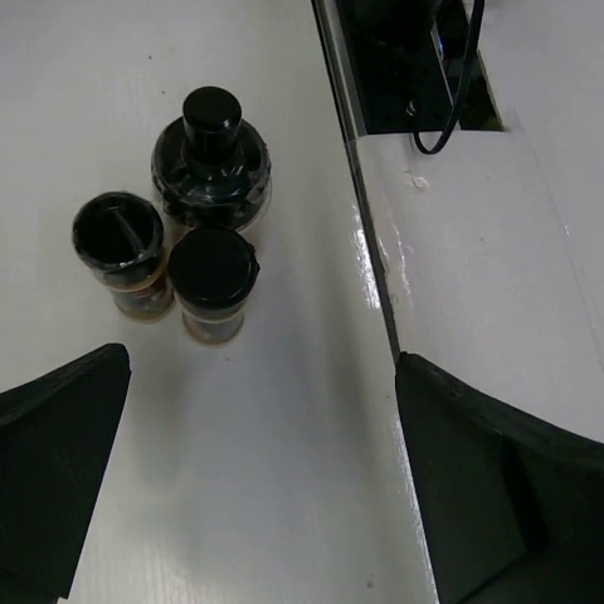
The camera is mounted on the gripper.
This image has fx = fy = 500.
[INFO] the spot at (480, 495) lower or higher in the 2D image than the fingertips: lower
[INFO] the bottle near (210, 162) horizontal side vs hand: left
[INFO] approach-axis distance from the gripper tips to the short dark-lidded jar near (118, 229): 86 millimetres
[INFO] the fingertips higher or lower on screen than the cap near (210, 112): lower
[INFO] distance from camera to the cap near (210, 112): 203 millimetres
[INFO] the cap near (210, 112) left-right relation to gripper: left
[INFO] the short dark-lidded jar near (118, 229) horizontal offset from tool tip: 67 millimetres left
